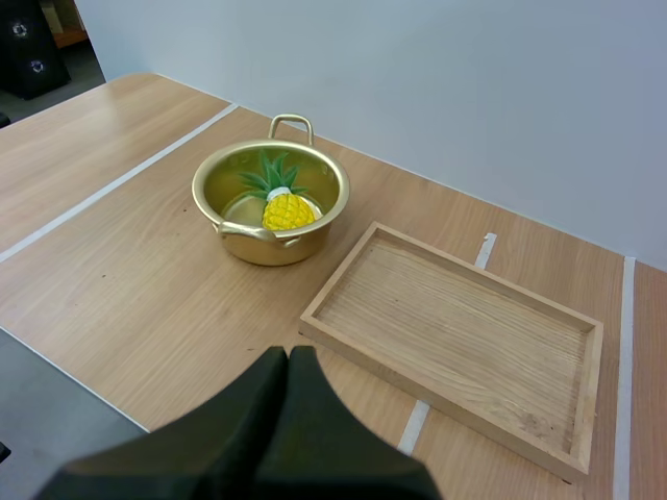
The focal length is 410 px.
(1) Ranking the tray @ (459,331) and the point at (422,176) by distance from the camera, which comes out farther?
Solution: the point at (422,176)
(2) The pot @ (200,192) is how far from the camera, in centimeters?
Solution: about 41.5 centimeters
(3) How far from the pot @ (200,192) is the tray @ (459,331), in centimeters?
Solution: about 29.7 centimeters
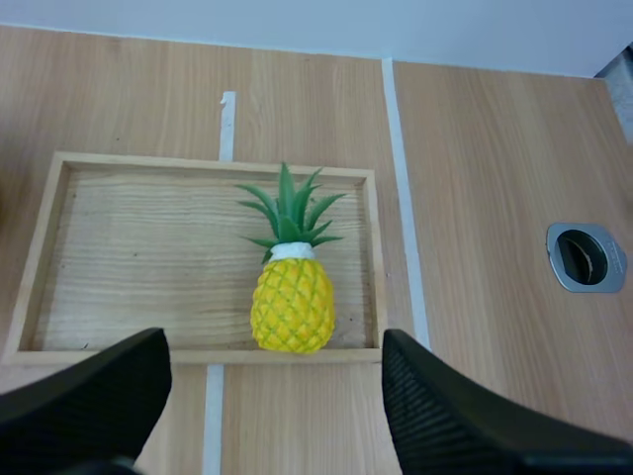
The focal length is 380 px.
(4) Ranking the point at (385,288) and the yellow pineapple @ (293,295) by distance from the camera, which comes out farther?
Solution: the point at (385,288)
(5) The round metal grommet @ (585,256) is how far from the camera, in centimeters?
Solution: about 36.3 centimeters
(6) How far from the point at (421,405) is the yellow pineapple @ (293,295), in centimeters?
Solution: about 16.6 centimeters
